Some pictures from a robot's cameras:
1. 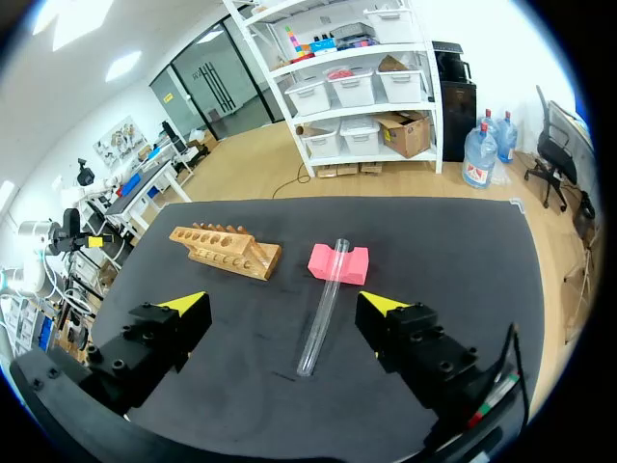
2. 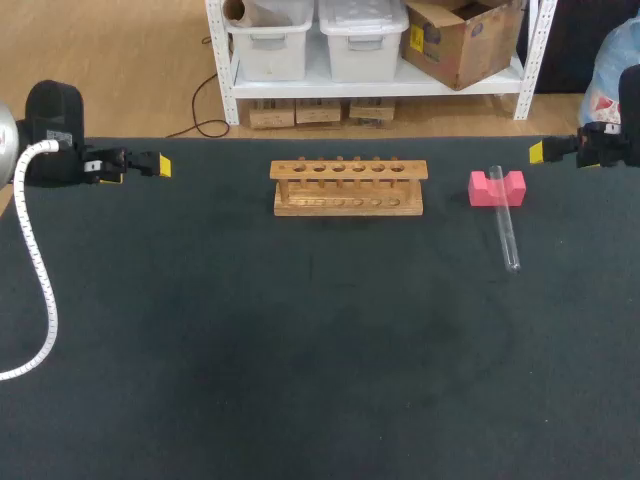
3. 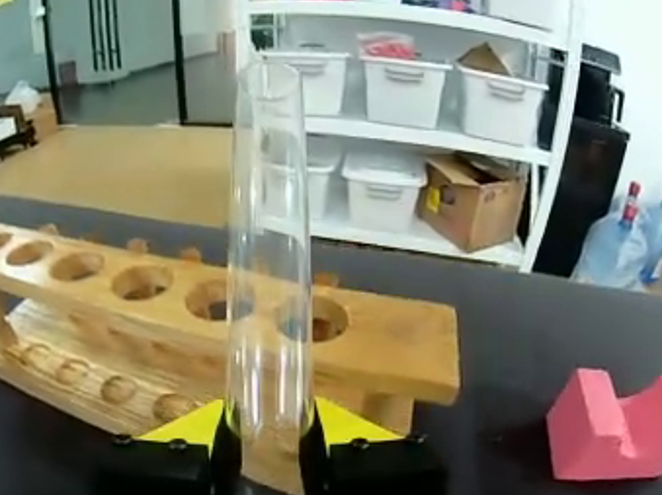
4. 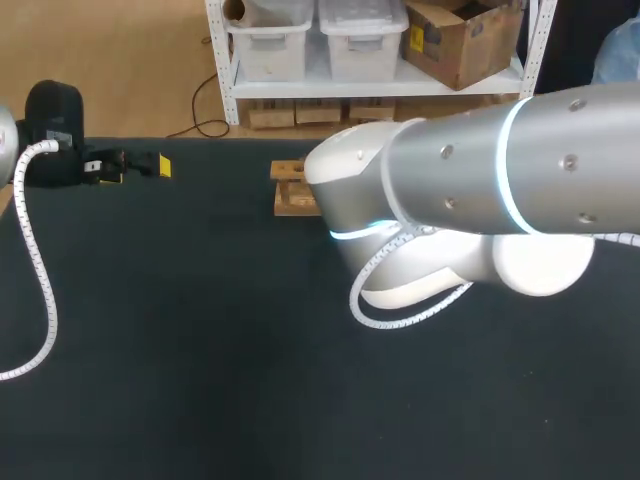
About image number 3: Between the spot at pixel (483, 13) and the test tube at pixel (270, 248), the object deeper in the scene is the spot at pixel (483, 13).
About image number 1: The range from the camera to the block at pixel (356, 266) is 0.26 meters.
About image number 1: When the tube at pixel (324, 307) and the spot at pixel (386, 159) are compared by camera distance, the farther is the spot at pixel (386, 159).
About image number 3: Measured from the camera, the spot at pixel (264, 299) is 0.10 meters away.
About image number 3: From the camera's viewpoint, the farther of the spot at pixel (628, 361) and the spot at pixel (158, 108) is the spot at pixel (158, 108).
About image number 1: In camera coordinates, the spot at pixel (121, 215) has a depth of 1.24 meters.
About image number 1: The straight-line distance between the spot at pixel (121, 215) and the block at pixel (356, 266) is 1.78 meters.
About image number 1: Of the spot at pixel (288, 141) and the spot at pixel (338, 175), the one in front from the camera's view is the spot at pixel (338, 175).
